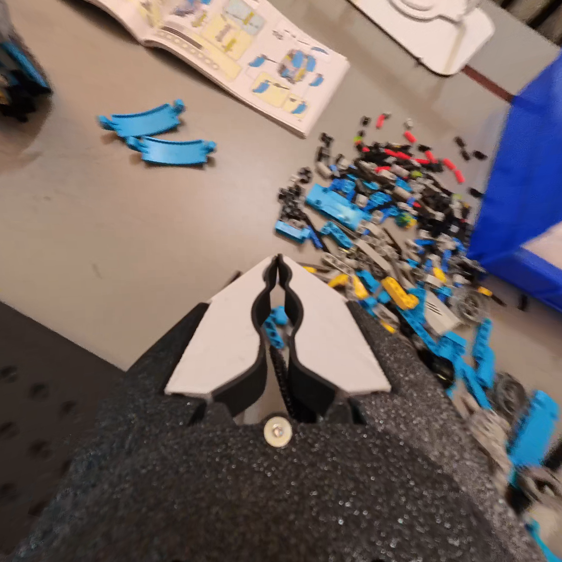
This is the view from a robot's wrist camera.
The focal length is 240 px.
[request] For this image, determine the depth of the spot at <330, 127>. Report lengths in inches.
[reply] Depth: 10.1 inches.
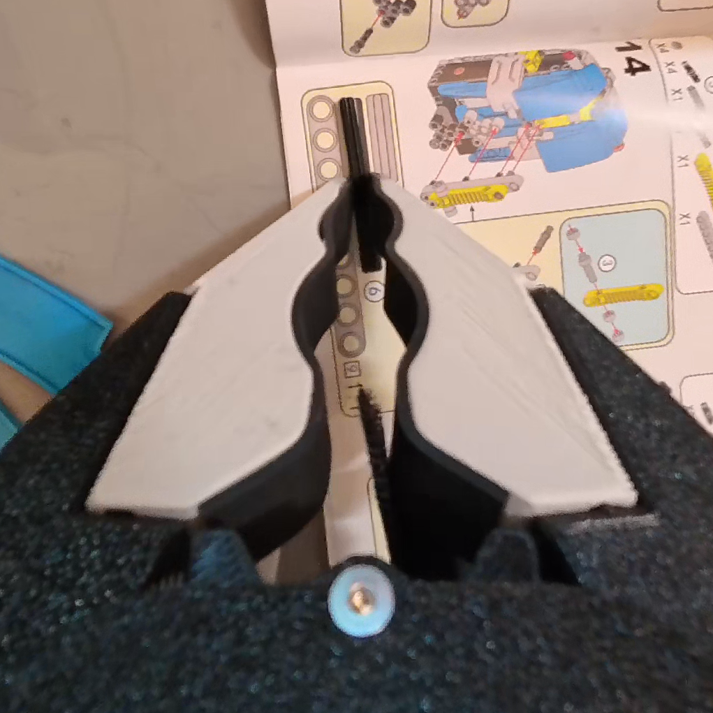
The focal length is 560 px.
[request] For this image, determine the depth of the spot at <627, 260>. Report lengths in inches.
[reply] Depth: 5.8 inches.
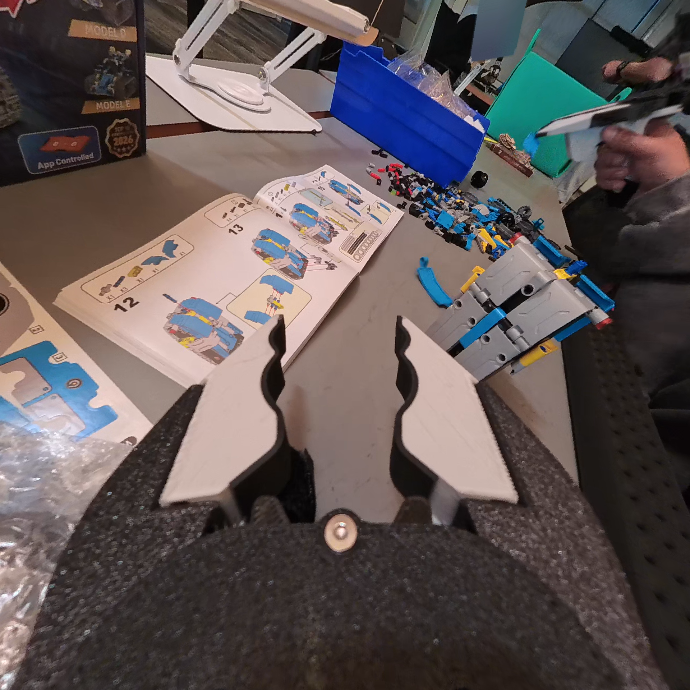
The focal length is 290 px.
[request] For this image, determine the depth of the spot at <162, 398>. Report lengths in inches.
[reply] Depth: 6.1 inches.
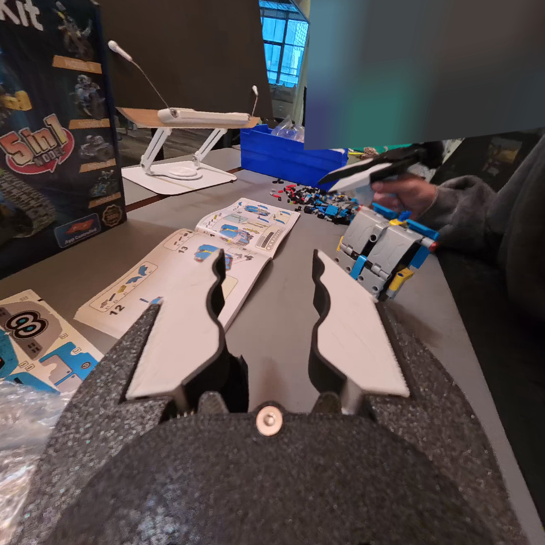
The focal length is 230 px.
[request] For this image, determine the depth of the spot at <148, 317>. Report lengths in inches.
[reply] Depth: 3.3 inches.
